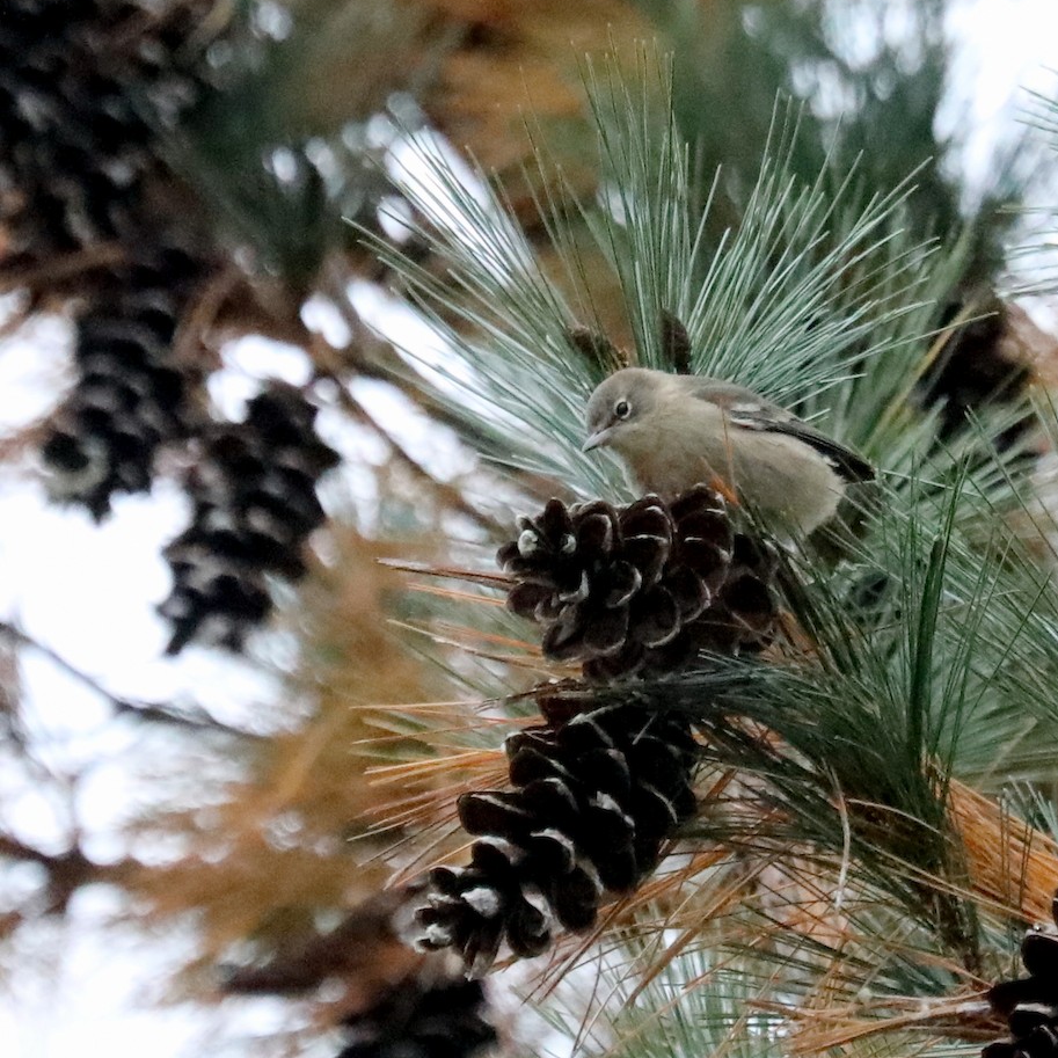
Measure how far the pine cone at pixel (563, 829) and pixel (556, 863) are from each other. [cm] ~1.2 centimetres
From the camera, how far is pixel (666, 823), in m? ~0.751 metres
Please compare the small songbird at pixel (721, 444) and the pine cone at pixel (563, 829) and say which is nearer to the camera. the pine cone
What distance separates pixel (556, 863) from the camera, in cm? ~72.3 centimetres
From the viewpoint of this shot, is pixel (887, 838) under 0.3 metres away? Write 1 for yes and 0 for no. 0
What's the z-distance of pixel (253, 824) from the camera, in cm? ~117.5 centimetres
